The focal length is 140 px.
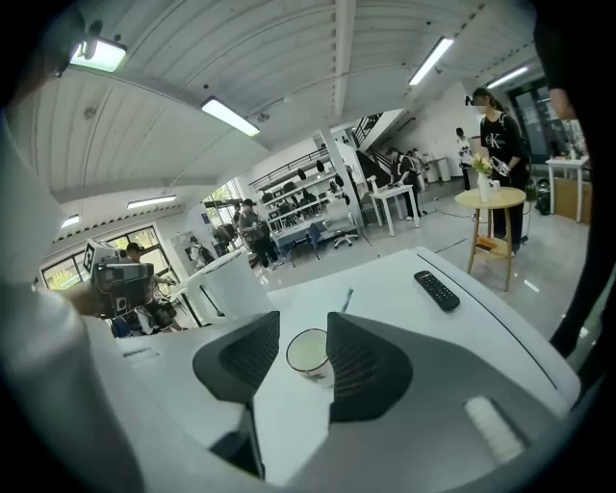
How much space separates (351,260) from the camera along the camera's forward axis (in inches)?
85.20

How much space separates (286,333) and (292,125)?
3.855 metres

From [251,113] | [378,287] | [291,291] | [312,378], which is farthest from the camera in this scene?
[251,113]

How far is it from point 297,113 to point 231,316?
3.524m

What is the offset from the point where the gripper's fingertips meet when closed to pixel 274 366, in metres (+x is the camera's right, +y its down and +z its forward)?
(-0.064, 0.227, 0.166)

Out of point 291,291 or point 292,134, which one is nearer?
point 291,291

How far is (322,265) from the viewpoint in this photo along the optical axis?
2416 mm

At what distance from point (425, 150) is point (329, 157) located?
345.3cm

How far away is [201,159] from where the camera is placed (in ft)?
8.123

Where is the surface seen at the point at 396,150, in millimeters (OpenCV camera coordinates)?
(1708, -1775, 2239)

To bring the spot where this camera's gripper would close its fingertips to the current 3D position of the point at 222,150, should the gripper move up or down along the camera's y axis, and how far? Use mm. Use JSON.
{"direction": "up", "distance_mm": 2076}

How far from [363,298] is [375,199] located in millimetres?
3079

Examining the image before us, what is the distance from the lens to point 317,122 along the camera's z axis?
2.880 metres

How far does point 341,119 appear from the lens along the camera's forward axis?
288.8 cm

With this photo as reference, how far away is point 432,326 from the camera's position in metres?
0.210

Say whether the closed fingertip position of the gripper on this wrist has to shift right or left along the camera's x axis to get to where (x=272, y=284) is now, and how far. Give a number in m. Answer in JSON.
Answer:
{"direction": "left", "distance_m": 0.591}

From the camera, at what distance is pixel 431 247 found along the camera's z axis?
157.5cm

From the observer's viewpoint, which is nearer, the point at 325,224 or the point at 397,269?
the point at 397,269

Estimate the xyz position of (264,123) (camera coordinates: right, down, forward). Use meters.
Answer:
(-0.823, -2.369, 2.338)

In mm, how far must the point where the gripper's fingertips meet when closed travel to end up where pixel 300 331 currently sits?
310

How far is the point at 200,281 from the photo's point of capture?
0.341 m

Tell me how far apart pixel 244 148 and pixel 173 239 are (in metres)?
3.391

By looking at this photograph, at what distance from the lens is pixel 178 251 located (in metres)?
3.624

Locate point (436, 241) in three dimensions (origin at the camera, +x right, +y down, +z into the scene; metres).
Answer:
(1.812, -0.040, 1.635)

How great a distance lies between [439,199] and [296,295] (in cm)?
434.0

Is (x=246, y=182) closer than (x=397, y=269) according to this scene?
No

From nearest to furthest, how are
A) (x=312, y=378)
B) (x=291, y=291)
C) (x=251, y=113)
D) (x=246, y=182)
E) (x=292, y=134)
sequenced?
1. (x=312, y=378)
2. (x=291, y=291)
3. (x=251, y=113)
4. (x=292, y=134)
5. (x=246, y=182)
